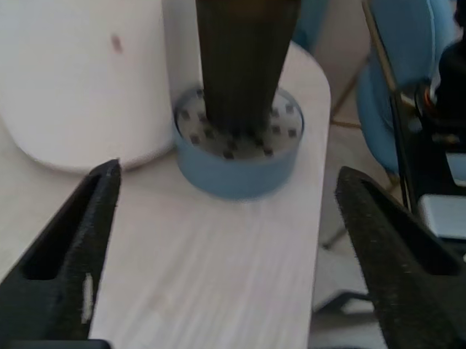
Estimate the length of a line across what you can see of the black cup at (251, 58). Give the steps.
Real size ~ 6.2 cm
Endpoints: (201, 58), (284, 58)
Apparent size = 284 - 201 = 83 px
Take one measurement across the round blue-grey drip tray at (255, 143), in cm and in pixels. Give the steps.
Real size ~ 10.8 cm
Endpoints: (176, 144), (299, 143)
Apparent size = sqrt((299 - 176)**2 + (144 - 143)**2) = 123 px
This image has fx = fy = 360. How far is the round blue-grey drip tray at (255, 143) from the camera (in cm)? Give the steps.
Distance from the camera = focal length * real size / apparent size = 360 * 10.8 / 123 = 31.6 cm
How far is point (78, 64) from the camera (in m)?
0.25
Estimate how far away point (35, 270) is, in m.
0.08
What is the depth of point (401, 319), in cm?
8.3
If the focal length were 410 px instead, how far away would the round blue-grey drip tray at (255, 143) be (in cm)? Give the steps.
Distance from the camera = focal length * real size / apparent size = 410 * 10.8 / 123 = 36.0 cm
